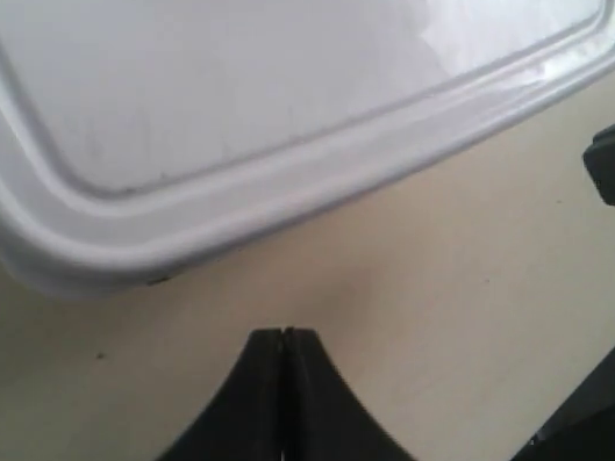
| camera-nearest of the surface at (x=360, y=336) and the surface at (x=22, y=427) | the surface at (x=22, y=427) |
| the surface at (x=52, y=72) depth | 9.3 cm |
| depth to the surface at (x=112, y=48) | 9.8 cm |
